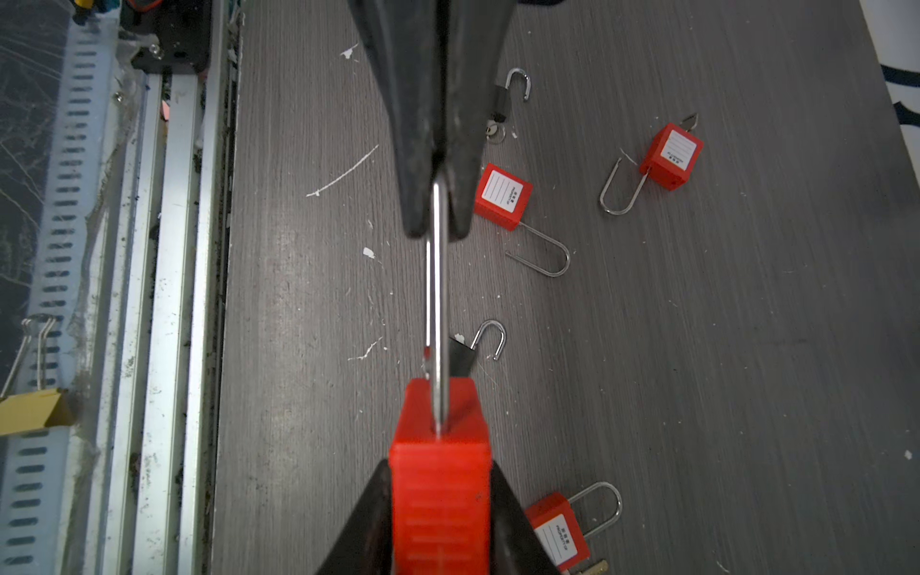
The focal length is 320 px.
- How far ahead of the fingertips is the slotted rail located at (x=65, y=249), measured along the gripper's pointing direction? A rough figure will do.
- Approximately 18 cm.
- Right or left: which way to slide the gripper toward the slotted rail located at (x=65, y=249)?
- I'm going with left.
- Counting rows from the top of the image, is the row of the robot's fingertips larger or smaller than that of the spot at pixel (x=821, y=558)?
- The row number is smaller for the robot's fingertips.
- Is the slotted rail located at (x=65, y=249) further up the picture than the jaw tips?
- Yes.
